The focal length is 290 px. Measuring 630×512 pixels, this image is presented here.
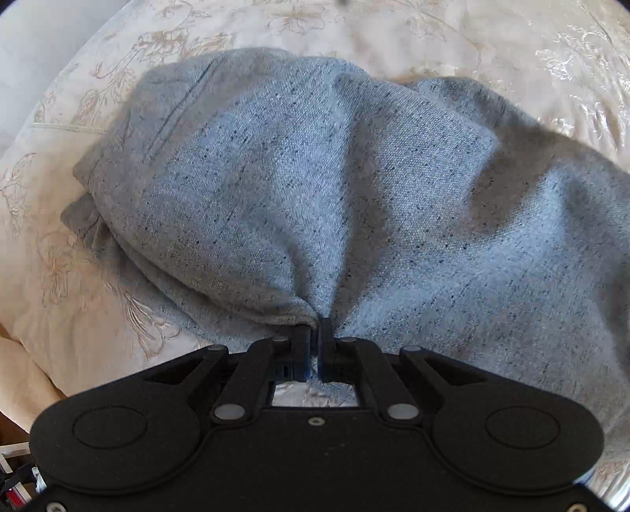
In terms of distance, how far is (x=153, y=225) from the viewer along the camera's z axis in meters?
0.148

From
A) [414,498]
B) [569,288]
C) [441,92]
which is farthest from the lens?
[441,92]

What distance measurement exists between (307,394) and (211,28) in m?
0.359

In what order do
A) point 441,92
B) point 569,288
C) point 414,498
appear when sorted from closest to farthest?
point 414,498
point 569,288
point 441,92

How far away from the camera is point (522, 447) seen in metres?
0.042

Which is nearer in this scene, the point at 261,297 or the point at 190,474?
the point at 190,474

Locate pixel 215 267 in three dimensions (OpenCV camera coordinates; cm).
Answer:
(-5.2, 0.3, 14.2)

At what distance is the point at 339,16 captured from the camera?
22.0 cm

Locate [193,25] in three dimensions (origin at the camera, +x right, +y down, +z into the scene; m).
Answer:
(-0.148, -0.278, 0.242)

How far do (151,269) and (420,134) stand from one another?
0.560ft

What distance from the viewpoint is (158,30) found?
0.841 ft

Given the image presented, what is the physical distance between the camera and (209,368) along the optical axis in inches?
3.07

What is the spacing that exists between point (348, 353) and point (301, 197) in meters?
0.082

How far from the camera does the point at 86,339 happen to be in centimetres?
18.2

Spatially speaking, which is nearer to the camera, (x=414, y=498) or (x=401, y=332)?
(x=414, y=498)

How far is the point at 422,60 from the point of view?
0.651 feet

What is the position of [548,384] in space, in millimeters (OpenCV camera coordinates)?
(139, 75, 129)

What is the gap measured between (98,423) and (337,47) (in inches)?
11.26

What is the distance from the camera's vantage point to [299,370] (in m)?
0.098

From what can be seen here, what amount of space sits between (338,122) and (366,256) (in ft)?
0.252

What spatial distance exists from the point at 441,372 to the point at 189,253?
5.07 inches

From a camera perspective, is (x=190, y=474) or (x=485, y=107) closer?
(x=190, y=474)

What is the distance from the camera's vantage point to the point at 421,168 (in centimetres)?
14.6
